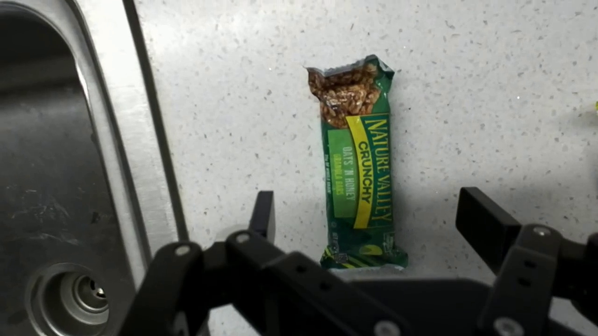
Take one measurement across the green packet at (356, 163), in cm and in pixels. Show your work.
Physical size: about 12.0 cm
Endpoints: (350, 65), (364, 266)
Size in pixels = sqrt((364 - 350)^2 + (266 - 65)^2) = 201 px
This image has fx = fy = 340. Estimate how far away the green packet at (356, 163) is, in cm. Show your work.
Distance = focal length * physical size / size in pixels = 340 * 12.0 / 201 = 20.3 cm
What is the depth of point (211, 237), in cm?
24.1
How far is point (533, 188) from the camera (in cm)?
21.6
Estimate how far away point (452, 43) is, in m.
0.206
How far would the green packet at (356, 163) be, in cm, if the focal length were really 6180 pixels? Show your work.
Distance = focal length * physical size / size in pixels = 6180 * 12.0 / 201 = 369.0 cm
